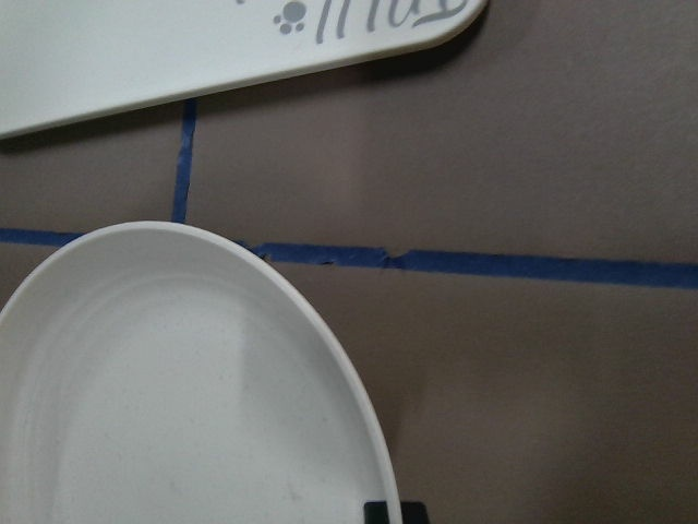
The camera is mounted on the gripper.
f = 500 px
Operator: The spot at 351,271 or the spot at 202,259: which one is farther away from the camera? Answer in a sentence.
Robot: The spot at 351,271 is deeper.
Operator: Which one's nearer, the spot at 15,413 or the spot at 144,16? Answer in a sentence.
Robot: The spot at 15,413 is the nearer one.
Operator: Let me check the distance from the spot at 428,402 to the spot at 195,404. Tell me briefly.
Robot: Estimated: 9.8 centimeters.
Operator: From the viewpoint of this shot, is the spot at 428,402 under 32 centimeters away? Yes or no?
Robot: yes
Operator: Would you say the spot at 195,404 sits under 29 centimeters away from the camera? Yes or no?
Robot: yes
